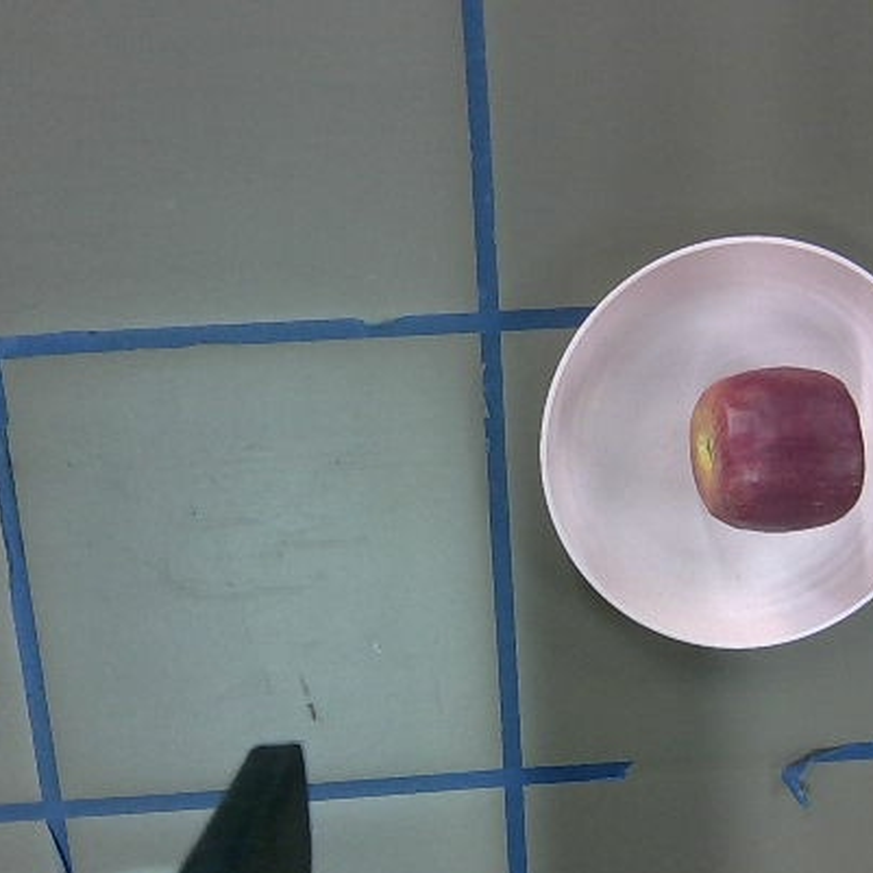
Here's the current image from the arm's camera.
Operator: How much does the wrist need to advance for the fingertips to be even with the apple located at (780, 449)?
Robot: Still 280 millimeters.
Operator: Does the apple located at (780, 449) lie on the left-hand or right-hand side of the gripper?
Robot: Right, no doubt.
